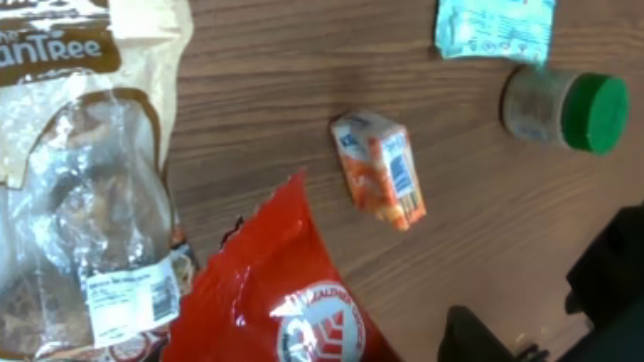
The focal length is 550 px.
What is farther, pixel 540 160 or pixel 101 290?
pixel 540 160

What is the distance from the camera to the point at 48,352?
0.271 m

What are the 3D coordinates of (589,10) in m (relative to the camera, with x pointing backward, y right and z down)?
(-0.546, 0.275, -0.175)

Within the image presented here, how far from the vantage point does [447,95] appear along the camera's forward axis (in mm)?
444

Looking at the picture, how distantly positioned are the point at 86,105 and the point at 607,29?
1.787 feet

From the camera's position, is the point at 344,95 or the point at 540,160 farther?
the point at 540,160

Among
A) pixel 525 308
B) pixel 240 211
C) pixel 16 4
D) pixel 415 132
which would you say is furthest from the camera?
pixel 525 308

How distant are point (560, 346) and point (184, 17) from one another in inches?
24.83

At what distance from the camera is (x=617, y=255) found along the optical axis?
0.152 metres

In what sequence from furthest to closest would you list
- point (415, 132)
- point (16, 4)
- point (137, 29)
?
point (415, 132) > point (137, 29) > point (16, 4)

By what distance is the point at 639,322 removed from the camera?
127 mm

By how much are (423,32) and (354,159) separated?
11.9 centimetres

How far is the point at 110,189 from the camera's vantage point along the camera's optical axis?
0.277m

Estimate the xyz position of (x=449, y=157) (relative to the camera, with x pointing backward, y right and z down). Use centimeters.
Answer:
(-46.6, 10.9, -2.0)

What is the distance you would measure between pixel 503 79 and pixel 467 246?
6.22 inches

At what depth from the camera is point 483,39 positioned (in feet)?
1.371

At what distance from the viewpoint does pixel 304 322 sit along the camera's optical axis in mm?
79

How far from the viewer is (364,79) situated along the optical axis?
0.386m

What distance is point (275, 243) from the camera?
78 mm

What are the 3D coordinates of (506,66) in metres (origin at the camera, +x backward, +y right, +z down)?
(-0.483, 0.166, -0.103)

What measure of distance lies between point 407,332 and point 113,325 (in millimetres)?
282

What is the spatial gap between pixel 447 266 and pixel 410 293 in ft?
0.160

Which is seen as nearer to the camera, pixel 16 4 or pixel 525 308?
pixel 16 4
